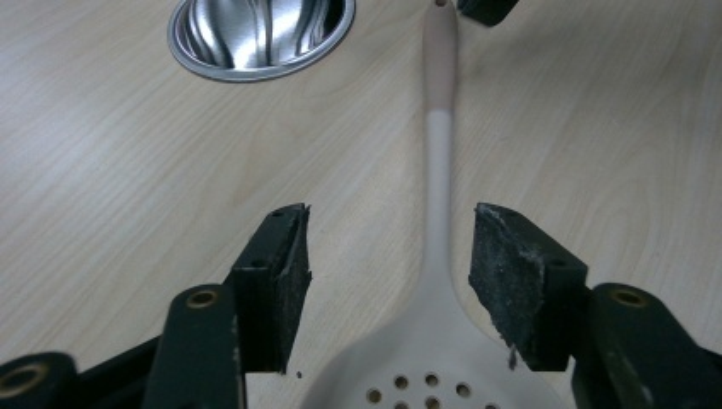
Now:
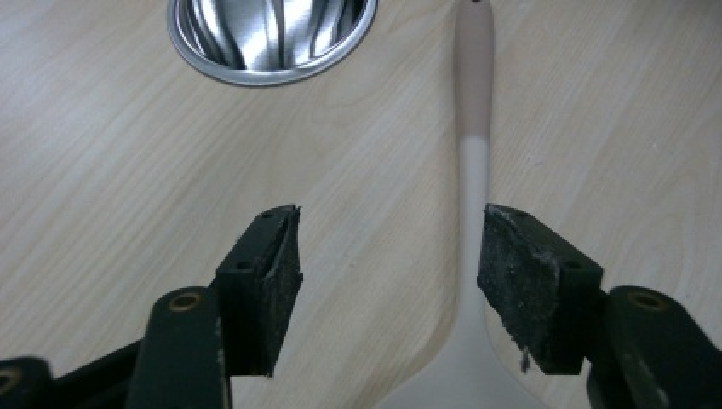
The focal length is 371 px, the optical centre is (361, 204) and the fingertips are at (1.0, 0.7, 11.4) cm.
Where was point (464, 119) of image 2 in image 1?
[431, 100]
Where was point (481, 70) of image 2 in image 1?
[446, 61]
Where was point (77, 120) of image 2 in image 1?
[76, 114]
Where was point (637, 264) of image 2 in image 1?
[604, 225]
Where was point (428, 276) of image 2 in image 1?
[396, 240]
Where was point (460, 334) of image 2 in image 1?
[426, 291]
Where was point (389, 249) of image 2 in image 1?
[358, 216]
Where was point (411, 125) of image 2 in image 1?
[383, 109]
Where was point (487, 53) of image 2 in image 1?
[452, 47]
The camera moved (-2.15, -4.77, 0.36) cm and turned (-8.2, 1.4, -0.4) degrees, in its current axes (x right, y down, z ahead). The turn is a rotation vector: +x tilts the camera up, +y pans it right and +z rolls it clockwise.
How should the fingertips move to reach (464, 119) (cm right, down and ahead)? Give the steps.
Same point in image 1: (431, 100)
Lens distortion: small
Corrected for the turn = (431, 100) rotated by (8.2, -1.4, 0.4) degrees = (426, 41)
Parallax in y = 41 - 119 = -78 px
Pixels from centre = 41 - 204 = -163 px
Depth = (focal length * move down - pixels from centre * move ahead) / parallax = (371 * (-4.77) - (-163) * 0.36) / (-78) = (-1769.67 - (-58.68)) / (-78) = -1710.99 / (-78) = 21.9 cm
Right of the camera = (x - centre x) * depth / focal length = (464 - 361) * 21.9 / 371 = 6.1 cm
Down from the camera = (y - centre y) * depth / focal length = (119 - 204) * 21.9 / 371 = -5.0 cm
From the fingertips = (right, down, depth) - fingertips = (6.1, -5.0, 21.9) - (1.0, 0.7, 11.4) = (5.1, -5.7, 10.5) cm
Between the fingers? no
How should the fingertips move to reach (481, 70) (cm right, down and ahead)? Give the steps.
Same point in image 1: (446, 61)
Lens distortion: small
Corrected for the turn = (446, 61) rotated by (8.2, -1.4, 0.4) degrees = (443, -2)
Parallax in y = -2 - 70 = -72 px
Pixels from centre = -2 - 204 = -206 px
Depth = (focal length * move down - pixels from centre * move ahead) / parallax = (371 * (-4.77) - (-206) * 0.36) / (-72) = (-1769.67 - (-74.16)) / (-72) = -1695.51 / (-72) = 23.5 cm
Right of the camera = (x - centre x) * depth / focal length = (481 - 361) * 23.5 / 371 = 7.6 cm
Down from the camera = (y - centre y) * depth / focal length = (70 - 204) * 23.5 / 371 = -8.5 cm
From the fingertips = (right, down, depth) - fingertips = (7.6, -8.5, 23.5) - (1.0, 0.7, 11.4) = (6.6, -9.2, 12.1) cm
Between the fingers? no
